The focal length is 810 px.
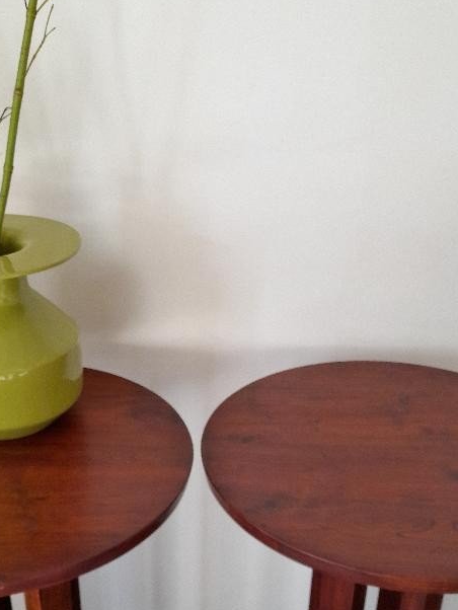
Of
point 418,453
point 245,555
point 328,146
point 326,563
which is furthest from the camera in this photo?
point 245,555

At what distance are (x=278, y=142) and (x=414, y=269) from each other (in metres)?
0.35

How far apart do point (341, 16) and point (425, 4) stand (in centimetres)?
13

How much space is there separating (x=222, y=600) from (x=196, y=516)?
0.25m

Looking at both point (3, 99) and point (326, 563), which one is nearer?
point (326, 563)

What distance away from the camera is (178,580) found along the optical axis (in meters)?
1.80

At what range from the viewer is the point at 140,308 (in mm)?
1576

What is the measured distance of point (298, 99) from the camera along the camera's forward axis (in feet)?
4.72

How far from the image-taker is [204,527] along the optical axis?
68.9 inches

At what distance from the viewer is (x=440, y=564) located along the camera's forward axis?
0.99 m

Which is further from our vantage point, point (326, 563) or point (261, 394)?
point (261, 394)

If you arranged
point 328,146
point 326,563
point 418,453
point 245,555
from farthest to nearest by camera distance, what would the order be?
point 245,555 → point 328,146 → point 418,453 → point 326,563

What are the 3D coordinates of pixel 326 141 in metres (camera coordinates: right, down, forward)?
(0.17, -0.28, 1.46)

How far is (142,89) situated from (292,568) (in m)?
1.07

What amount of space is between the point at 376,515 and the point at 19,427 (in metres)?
0.53

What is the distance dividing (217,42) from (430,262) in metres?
0.55

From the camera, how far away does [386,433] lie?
4.21 ft

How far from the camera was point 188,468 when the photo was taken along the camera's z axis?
1.18 m

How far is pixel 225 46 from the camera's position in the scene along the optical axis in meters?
1.40

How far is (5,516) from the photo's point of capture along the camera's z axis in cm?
106

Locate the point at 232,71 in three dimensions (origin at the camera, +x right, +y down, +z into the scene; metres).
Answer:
(0.01, -0.39, 1.42)

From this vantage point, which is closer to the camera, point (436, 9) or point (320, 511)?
point (320, 511)

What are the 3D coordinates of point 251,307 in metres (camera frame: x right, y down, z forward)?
(0.04, 0.01, 1.57)
